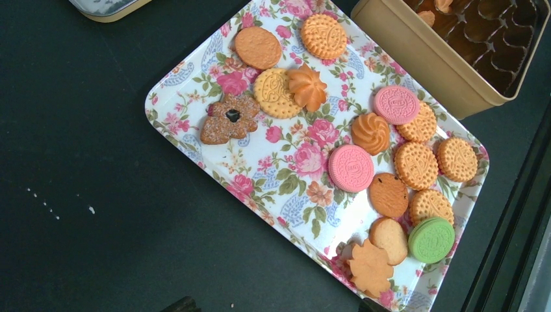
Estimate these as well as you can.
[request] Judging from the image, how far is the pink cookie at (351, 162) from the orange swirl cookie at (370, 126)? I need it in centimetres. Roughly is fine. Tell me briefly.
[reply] Close to 4 centimeters.
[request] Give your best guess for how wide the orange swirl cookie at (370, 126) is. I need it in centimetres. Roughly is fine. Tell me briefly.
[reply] Best guess: 4 centimeters.
